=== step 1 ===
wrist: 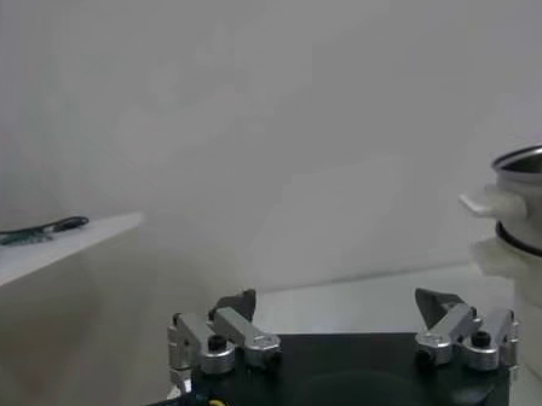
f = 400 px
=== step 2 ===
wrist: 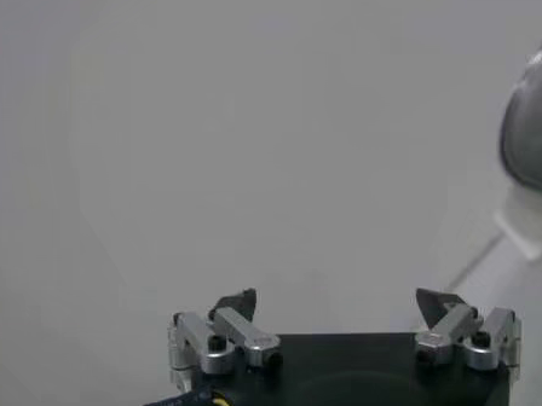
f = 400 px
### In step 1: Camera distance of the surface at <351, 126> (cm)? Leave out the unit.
70.3

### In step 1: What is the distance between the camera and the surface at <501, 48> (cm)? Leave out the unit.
62.2

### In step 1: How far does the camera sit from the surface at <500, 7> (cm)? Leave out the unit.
61.1

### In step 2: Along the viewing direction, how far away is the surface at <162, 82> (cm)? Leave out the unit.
61.9

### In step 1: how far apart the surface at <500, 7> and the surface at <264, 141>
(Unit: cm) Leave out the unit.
45.9

